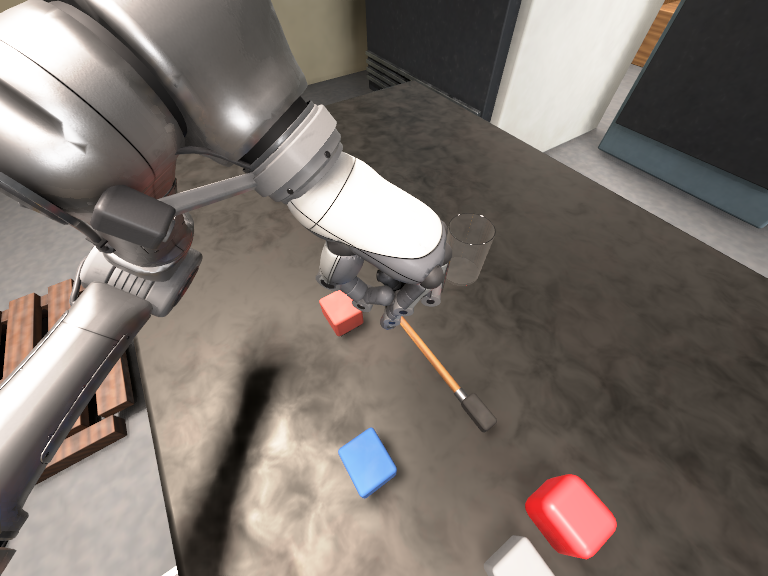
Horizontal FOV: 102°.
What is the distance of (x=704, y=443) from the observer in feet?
1.73

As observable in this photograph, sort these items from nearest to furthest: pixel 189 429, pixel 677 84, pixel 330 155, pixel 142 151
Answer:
pixel 142 151
pixel 330 155
pixel 189 429
pixel 677 84

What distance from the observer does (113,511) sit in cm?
117.4

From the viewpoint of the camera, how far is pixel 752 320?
0.67 metres

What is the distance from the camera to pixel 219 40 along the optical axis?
0.13 m

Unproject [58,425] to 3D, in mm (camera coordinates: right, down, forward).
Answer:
(-301, 127, 287)

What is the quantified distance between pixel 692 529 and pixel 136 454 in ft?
5.68

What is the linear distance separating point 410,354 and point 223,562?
0.42 metres

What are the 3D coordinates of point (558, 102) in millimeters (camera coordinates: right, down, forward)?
(1254, -1333, 2231)

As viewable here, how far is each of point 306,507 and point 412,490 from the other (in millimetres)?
166

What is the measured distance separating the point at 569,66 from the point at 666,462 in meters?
2.43

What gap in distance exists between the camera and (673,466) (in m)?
0.51

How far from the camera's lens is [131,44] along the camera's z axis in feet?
0.38

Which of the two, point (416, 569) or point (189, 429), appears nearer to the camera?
point (416, 569)

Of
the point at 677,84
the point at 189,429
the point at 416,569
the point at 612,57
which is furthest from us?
the point at 612,57

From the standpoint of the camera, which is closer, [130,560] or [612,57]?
[130,560]

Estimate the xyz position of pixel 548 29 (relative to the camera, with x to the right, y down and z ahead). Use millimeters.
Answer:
(913, -1435, 1723)

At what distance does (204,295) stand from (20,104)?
686mm

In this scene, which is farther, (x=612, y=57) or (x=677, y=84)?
(x=612, y=57)

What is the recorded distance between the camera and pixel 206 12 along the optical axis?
12.8cm

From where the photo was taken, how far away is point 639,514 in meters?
0.47

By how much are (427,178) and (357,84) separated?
10.396ft

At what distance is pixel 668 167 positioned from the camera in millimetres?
2275
